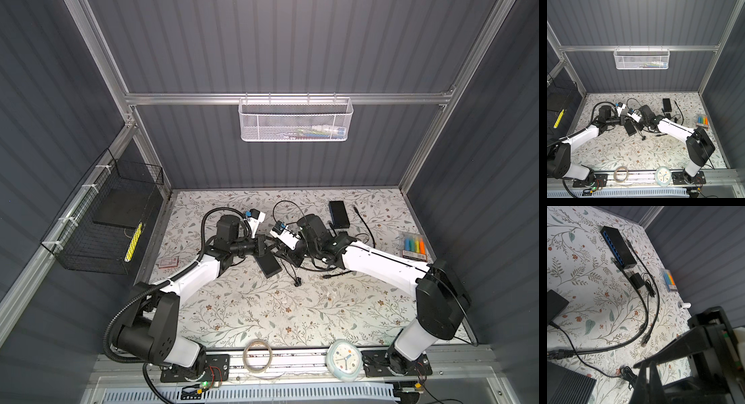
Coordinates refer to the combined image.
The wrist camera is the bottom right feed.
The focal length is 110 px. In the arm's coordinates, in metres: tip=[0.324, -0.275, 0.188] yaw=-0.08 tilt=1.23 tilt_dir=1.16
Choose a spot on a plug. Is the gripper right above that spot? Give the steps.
Plug: pixel (548, 354)
Where the gripper would land: (585, 381)
Error right in the picture ≈ -0.061 m
Error up in the picture ≈ 0.031 m
Picture right, in the arm's axes = (cos(yaw), sin(yaw)) = (cos(-0.08), sin(-0.08)) = (0.997, -0.080)
Picture up, in the arm's axes = (-sin(yaw), cos(yaw)) = (0.080, 0.997)
Move = error right × picture right + error up × picture up = -0.061 × (0.997, -0.080) + 0.031 × (0.080, 0.997) = (-0.058, 0.036) m
Goal = tip + move = (0.324, -0.275) + (-0.058, 0.036) = (0.266, -0.239) m
Length of the move = √((-0.058)² + 0.036²) = 0.068 m
Lined up (within 0.02 m)? 0.068 ≥ 0.02, so no
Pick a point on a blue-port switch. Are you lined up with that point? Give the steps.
Blue-port switch: pixel (619, 249)
Where the gripper would land: (585, 381)
Error right in the picture ≈ -0.007 m, after correcting for the viewing angle (in raw pixels, the point is right of the landing spot)
Error up in the picture ≈ 0.357 m
Picture right, in the arm's axes = (cos(yaw), sin(yaw)) = (cos(-0.08), sin(-0.08)) = (0.997, -0.080)
Picture up, in the arm's axes = (-sin(yaw), cos(yaw)) = (0.080, 0.997)
Move = error right × picture right + error up × picture up = -0.007 × (0.997, -0.080) + 0.357 × (0.080, 0.997) = (0.022, 0.356) m
Goal = tip + move = (0.324, -0.275) + (0.022, 0.356) = (0.346, 0.081) m
Length of the move = √(0.022² + 0.356²) = 0.357 m
Lined up (within 0.02 m)? 0.357 ≥ 0.02, so no
